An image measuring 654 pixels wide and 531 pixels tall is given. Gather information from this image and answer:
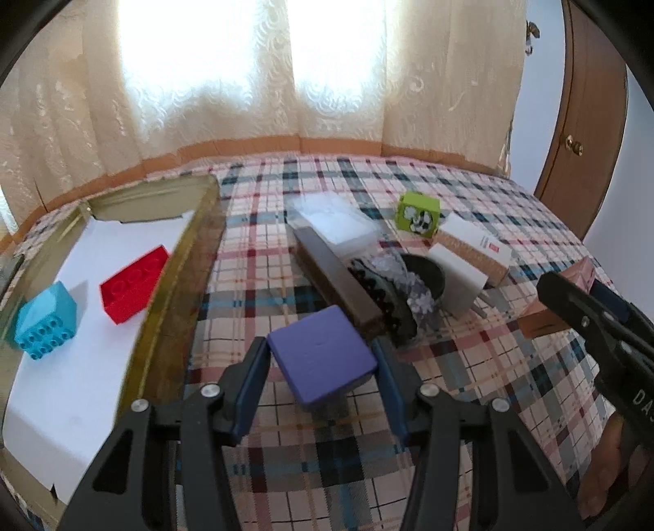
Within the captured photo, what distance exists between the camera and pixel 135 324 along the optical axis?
14.0 centimetres

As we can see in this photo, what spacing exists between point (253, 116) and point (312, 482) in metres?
0.434

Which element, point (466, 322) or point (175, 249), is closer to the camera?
point (175, 249)

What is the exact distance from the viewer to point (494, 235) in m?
0.255

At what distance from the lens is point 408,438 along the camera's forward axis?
0.064 metres

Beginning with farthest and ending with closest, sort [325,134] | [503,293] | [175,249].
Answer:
[325,134], [503,293], [175,249]

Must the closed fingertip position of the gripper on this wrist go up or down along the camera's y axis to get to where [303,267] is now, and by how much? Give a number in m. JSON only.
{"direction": "up", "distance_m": 0.044}

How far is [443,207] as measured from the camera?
11.35 inches

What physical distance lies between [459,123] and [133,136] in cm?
58.8

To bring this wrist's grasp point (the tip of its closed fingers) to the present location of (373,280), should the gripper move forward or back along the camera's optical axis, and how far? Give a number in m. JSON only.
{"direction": "forward", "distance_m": 0.024}

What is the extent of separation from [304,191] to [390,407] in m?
0.263

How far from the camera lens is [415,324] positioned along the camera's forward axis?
0.129 m

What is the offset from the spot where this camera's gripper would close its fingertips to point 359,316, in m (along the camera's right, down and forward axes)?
(0.022, -0.015, 0.004)

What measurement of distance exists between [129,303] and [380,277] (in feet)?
0.563

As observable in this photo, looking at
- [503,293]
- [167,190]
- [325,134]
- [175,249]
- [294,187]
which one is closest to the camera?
[175,249]

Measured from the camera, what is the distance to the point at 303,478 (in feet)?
0.306

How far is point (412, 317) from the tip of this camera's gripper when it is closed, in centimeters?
5.4

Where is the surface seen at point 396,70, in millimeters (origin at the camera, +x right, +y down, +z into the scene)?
(125, -341, 288)

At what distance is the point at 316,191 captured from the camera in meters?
0.291

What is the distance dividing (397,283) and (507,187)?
1.620 ft

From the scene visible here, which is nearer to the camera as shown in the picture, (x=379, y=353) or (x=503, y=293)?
(x=379, y=353)

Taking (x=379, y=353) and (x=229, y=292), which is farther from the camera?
(x=229, y=292)

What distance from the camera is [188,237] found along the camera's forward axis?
14.2cm

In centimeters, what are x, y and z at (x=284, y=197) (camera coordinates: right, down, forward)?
(-4.1, -9.5, 27.7)

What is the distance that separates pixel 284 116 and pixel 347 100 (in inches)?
4.06

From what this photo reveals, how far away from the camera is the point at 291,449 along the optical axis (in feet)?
0.342

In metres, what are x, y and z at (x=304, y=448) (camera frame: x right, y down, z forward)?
(-0.008, 0.085, 0.105)
